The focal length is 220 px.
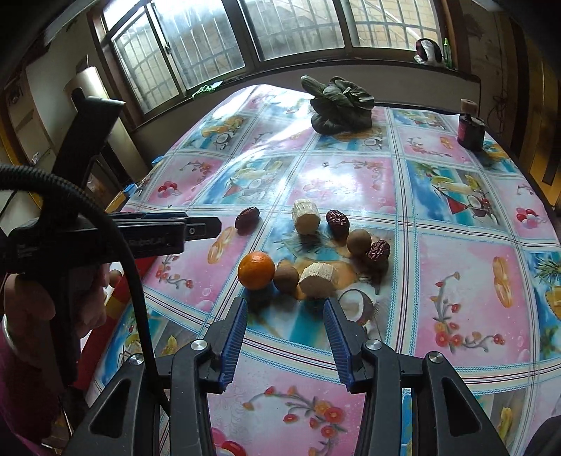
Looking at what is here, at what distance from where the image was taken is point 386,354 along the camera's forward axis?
0.068m

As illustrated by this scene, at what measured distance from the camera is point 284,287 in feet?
0.572

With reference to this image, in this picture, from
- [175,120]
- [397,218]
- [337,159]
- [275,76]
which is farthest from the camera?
[175,120]

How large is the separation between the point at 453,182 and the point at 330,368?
0.889 ft

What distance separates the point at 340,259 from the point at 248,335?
4.07 inches

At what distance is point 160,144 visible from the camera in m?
1.545

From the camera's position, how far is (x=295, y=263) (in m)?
0.199

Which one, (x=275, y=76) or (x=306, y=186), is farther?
(x=275, y=76)

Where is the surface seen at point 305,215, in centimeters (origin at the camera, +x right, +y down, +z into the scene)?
(2.2, -3.2, 19.9)

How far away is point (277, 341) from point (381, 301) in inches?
3.41

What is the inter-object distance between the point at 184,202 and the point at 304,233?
231mm

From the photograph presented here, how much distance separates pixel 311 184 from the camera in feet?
0.877

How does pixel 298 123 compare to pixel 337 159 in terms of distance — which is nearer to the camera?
pixel 337 159

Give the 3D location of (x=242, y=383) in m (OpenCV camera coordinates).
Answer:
(-0.031, 0.101, 0.140)

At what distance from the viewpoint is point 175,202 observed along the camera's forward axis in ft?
1.132

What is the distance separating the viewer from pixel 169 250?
0.380ft

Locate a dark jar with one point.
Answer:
(471,126)

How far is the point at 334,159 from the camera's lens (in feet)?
0.968
